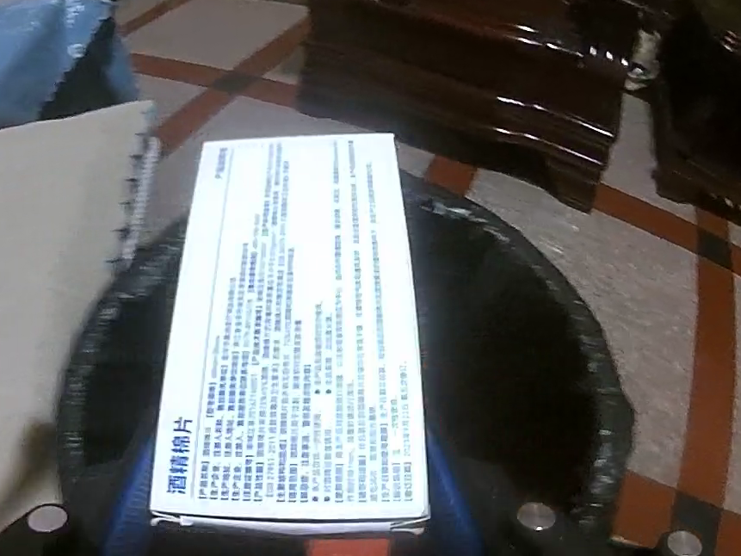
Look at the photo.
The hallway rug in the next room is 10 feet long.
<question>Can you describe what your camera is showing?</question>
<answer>A white box covered in Chinese text is in front of a dark round object, with a beige item and something blue to the left, and shiny dark brown furniture on a tiled floor behind.</answer>
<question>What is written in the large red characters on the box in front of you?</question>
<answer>The large characters are blue, not red; they read 酒精棉片.</answer>
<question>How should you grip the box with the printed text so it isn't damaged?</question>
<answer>Gently by its sides, without crushing it.</answer>
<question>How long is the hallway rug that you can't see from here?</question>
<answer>10 feet</answer>
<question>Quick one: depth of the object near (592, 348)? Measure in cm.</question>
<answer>27.7 cm.</answer>
